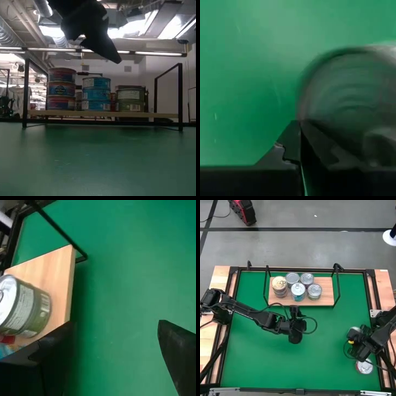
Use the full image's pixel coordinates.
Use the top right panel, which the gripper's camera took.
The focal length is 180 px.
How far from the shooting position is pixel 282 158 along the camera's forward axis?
0.06 meters

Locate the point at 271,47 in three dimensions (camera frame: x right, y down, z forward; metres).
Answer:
(-0.019, -0.035, 0.121)

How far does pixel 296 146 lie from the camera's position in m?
0.07

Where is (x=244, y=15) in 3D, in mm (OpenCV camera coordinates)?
(-37, -56, 118)

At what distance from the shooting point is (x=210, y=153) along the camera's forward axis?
0.12 meters

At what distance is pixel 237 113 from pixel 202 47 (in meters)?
0.05

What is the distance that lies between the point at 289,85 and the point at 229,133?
0.05 meters

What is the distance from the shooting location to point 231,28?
118mm

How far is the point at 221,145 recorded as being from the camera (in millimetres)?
122

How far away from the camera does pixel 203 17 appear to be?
116mm

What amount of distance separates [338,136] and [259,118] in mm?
54

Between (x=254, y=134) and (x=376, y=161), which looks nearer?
(x=376, y=161)

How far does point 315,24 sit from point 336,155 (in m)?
0.09

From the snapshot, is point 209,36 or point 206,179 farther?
point 209,36

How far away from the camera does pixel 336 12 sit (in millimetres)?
124

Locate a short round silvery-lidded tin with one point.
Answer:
[384, 98]

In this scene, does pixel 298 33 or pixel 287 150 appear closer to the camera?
pixel 287 150

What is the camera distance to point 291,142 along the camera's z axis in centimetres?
7.4
